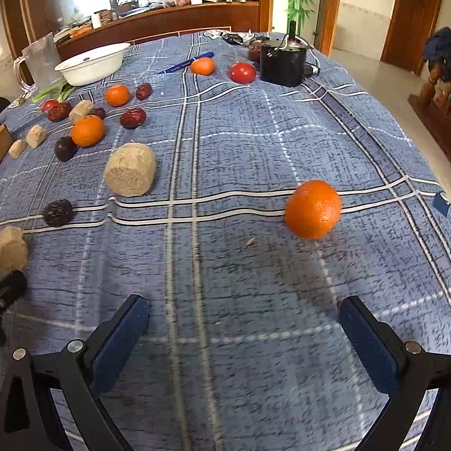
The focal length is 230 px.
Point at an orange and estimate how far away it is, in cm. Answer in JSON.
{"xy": [313, 209], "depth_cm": 11.2}
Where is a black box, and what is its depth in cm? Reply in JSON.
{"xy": [283, 63], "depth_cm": 21.8}
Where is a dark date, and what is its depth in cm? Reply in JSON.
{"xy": [58, 213], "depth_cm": 12.9}
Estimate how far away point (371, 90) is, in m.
1.982
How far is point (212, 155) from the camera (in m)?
0.173
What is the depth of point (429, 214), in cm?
12.3
